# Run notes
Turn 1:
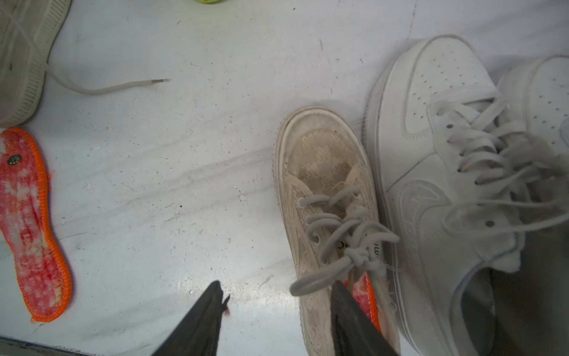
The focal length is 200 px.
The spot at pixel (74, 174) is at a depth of 259 mm.
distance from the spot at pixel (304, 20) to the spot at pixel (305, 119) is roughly 156 mm
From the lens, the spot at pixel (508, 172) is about 116 mm away.
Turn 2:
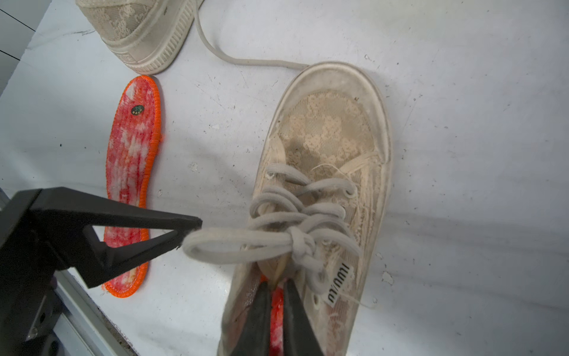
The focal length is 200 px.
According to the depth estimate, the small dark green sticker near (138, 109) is 242 mm from the camera.
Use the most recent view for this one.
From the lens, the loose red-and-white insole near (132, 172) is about 222 mm away.
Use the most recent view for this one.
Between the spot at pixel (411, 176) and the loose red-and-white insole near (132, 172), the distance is 274 mm.
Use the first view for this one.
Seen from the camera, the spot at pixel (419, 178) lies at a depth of 159 mm.
